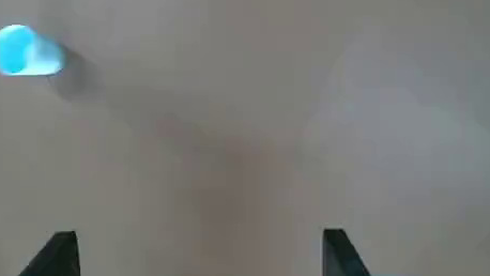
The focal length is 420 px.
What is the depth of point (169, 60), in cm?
65.2
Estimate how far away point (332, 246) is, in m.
0.126
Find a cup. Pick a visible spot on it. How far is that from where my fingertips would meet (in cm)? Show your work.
Where the fingertips would meet: at (204, 232), depth ~ 15.6 cm
Cup: at (23, 54), depth ~ 64.2 cm
Forward = object depth - fingertip depth = 64.2 - 15.6 = 48.6 cm
Right of the fingertips ~ -30.9 cm
Down from the fingertips ~ -10.7 cm
Distance = sqrt(forward**2 + right**2 + down**2) = sqrt(48.6**2 + (-30.9)**2 + (-10.7)**2) = 58.6 cm
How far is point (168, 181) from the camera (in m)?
0.636
